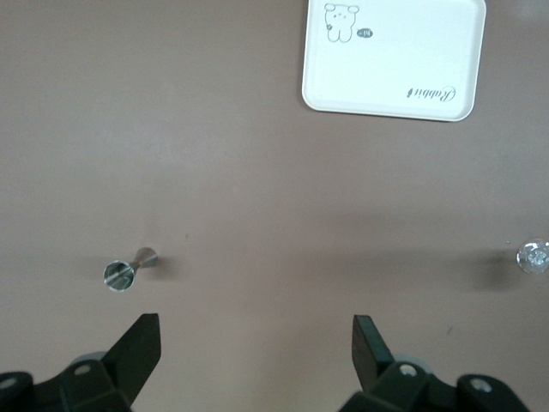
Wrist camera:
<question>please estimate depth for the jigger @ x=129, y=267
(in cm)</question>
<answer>about 51.9 cm</answer>
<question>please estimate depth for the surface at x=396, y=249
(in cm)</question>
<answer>about 62.4 cm</answer>
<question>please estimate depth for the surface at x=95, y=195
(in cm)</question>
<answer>about 60.5 cm</answer>
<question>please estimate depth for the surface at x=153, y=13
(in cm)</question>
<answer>about 57.2 cm</answer>
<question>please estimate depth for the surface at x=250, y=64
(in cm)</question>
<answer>about 58.4 cm</answer>
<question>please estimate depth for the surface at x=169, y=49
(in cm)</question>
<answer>about 57.9 cm</answer>
